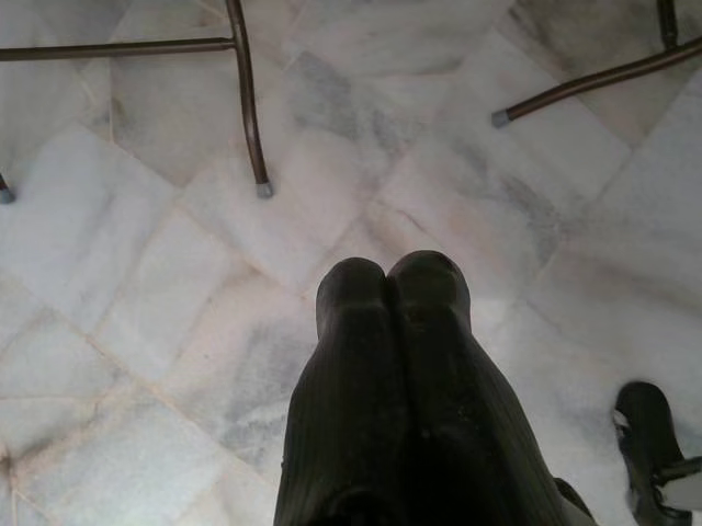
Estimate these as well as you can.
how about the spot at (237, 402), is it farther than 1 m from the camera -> no
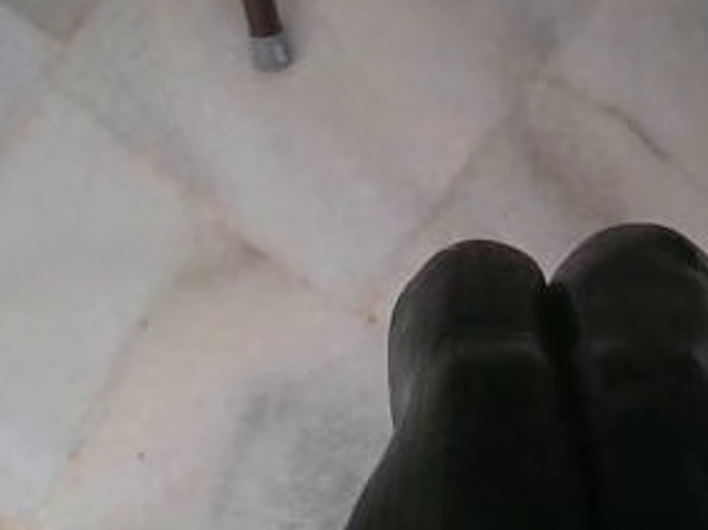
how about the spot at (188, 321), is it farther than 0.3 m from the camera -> yes
